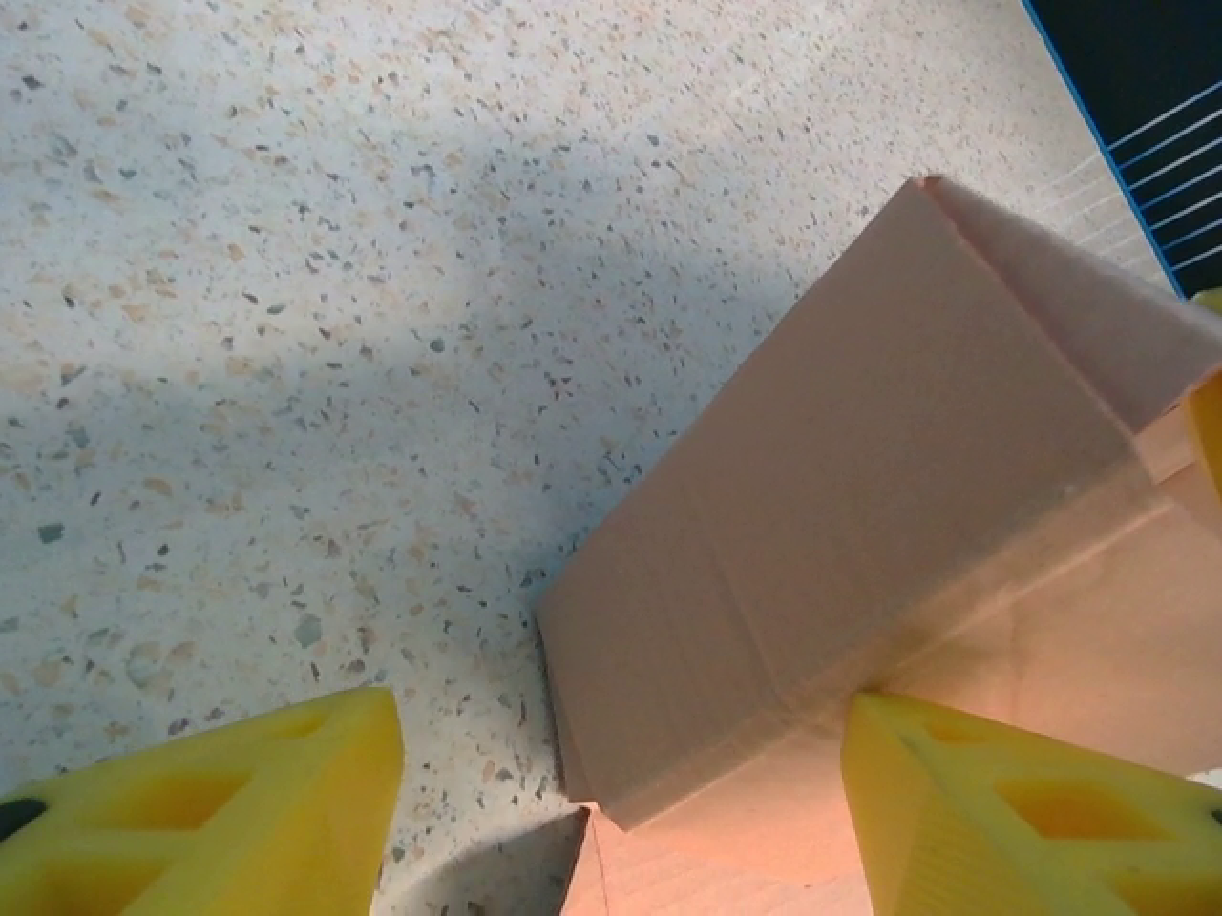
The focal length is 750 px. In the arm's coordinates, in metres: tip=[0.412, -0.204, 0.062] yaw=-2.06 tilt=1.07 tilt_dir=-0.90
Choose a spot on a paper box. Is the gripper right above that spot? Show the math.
Paper box: at (927, 497)
Going straight down, the gripper lands at: (455, 753)
Error right in the picture ≈ 0.012 m
Error up in the picture ≈ 0.021 m
Picture right, in the arm's axes = (cos(yaw), sin(yaw)) = (cos(-2.06), sin(-2.06)) = (-0.470, -0.883)
Picture up, in the arm's axes = (-sin(yaw), cos(yaw)) = (0.883, -0.470)
Move = error right * picture right + error up * picture up = 0.012 * (-0.470, -0.883) + 0.021 * (0.883, -0.470) = (0.013, -0.020) m
New position = tip + move = (0.412, -0.204) + (0.013, -0.020) = (0.425, -0.224) m
Length of the move = sqrt(0.013^2 + (-0.020)^2) = 0.024 m
Lined up (within 0.02 m)? 0.024 >= 0.02, so no
